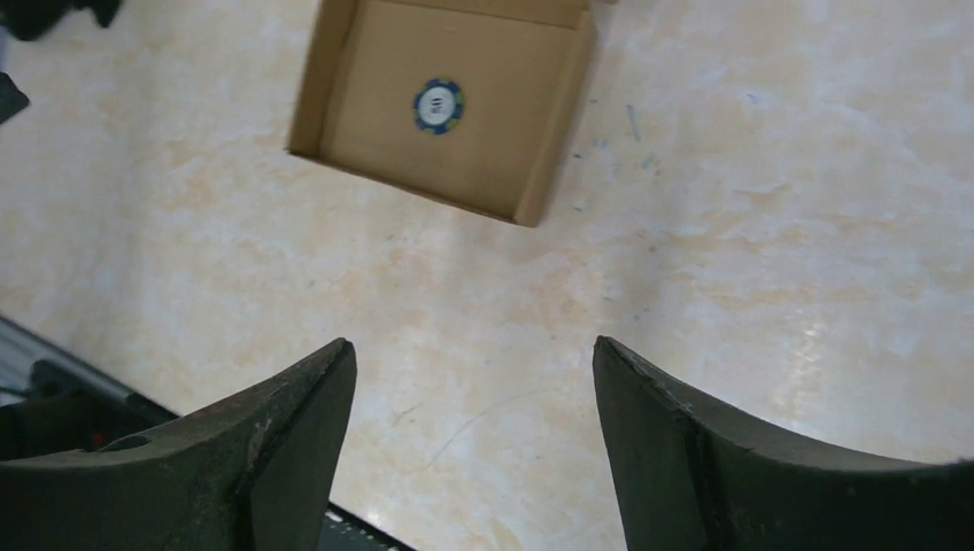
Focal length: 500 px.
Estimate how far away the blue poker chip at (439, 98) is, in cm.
36.4
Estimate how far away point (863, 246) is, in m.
0.261
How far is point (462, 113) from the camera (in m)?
0.350
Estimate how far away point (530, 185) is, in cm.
30.1
